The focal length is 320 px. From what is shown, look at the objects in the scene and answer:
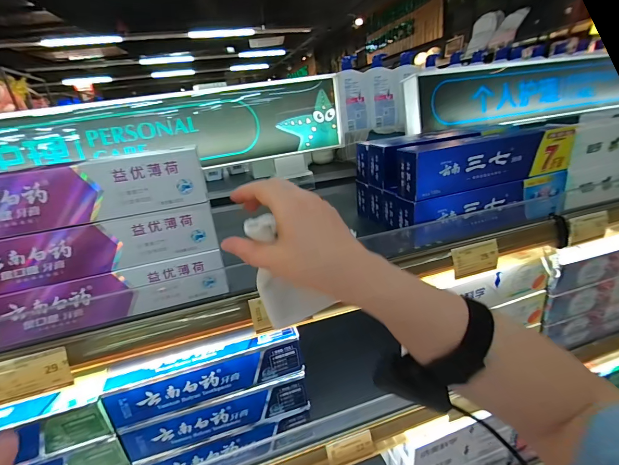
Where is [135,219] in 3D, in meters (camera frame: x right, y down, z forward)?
(-0.157, -0.012, 0.286)

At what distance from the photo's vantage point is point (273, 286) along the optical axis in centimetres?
28.8

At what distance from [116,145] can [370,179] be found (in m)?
0.50

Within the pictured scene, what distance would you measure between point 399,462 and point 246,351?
42.0cm

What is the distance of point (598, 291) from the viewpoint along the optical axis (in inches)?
21.65

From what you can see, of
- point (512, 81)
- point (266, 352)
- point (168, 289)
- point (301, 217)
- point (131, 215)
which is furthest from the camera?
point (512, 81)

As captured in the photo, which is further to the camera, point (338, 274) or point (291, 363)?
point (291, 363)

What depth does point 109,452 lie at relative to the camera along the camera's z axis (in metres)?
0.35

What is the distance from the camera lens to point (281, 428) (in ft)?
1.38

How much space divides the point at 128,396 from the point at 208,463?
14.3 cm

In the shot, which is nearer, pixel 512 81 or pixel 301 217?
pixel 301 217

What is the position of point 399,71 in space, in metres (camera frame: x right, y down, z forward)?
(0.304, -0.547, 1.107)

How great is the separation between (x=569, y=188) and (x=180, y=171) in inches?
21.39

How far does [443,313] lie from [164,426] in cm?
33.8

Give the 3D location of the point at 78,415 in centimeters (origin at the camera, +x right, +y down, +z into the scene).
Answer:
(-23.8, 18.8, 32.6)

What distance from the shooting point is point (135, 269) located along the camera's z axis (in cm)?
30.0

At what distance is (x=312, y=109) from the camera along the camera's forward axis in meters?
0.72

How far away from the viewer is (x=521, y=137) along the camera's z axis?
38.3cm

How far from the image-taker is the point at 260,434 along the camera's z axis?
1.355ft

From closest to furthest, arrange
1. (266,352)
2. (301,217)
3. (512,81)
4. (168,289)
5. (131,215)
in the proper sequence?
(301,217) → (131,215) → (168,289) → (266,352) → (512,81)

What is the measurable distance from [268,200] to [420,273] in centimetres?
27.9

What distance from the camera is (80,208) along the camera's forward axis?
0.27 m

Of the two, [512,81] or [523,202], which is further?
[512,81]
